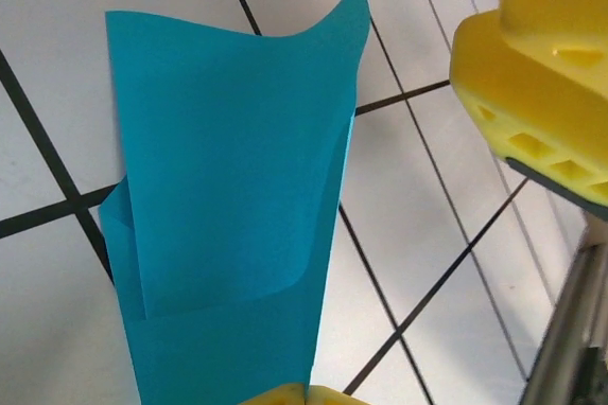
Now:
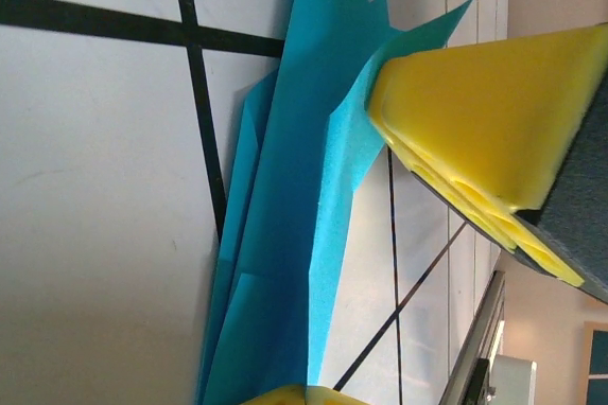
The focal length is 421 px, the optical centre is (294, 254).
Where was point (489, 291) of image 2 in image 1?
[584, 269]
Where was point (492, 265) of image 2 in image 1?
[574, 242]
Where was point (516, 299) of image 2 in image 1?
out of view
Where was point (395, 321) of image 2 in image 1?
[398, 342]
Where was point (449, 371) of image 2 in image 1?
[523, 371]
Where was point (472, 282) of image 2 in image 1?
[535, 270]
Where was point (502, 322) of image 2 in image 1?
out of view
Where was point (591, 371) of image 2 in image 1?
out of view
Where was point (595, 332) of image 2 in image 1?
out of view
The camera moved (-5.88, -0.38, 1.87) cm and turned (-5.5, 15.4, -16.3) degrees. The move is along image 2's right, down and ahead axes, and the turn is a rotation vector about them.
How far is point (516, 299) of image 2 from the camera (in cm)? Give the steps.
Same point in image 1: out of view, so can't triangulate
Depth: about 60.2 cm
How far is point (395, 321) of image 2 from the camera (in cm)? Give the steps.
Same point in image 1: (398, 342)
Lens distortion: small
Without the rotation = (398, 342) rotated by (5.5, -15.4, 16.3) degrees = (261, 308)
Parallax in x = 261 - 395 = -134 px
Pixels from centre = 261 - 294 = -33 px
Depth = (focal length * move right - pixels from centre * move ahead) / parallax = (421 * (-5.88) - (-33) * 1.87) / (-134) = (-2475.48 - (-61.71)) / (-134) = -2413.77 / (-134) = 18.0 cm
